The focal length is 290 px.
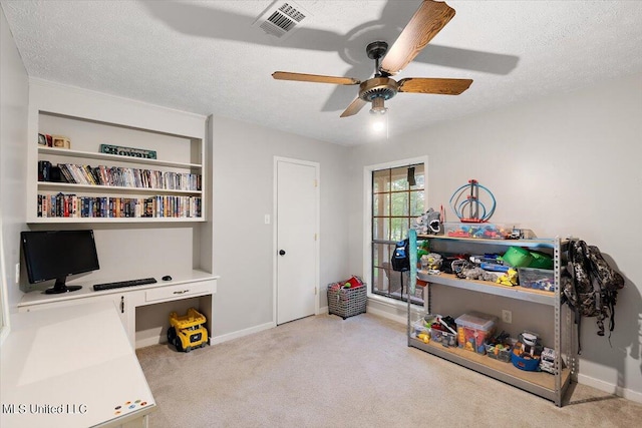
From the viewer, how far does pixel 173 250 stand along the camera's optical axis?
319 cm

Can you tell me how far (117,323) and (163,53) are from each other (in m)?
1.75

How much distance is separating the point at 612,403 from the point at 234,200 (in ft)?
12.0

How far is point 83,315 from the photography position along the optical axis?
6.16ft

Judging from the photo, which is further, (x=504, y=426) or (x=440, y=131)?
(x=440, y=131)

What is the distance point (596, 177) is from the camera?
233 centimetres

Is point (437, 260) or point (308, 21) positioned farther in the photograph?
point (437, 260)

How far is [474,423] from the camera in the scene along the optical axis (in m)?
1.92

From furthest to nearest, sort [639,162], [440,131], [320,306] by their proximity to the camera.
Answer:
[320,306] > [440,131] > [639,162]

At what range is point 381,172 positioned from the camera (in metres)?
4.15

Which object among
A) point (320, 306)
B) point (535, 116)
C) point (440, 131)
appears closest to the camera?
point (535, 116)

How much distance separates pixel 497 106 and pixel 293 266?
2878mm

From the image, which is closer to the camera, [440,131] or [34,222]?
[34,222]

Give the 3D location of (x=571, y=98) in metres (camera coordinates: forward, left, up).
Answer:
(2.46, -2.13, 0.98)

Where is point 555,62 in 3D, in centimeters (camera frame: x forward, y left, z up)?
(202, -163, 106)

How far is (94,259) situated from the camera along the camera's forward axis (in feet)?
8.47

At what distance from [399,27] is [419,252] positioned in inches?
84.8

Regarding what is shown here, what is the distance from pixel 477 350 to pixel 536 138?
6.61 feet

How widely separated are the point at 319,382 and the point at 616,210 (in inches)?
106

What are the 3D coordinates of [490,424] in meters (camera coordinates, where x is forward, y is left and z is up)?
(1.91, -1.11, -1.39)

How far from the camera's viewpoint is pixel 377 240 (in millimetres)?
4172

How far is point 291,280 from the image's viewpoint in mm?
3771

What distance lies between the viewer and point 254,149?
3.43 m
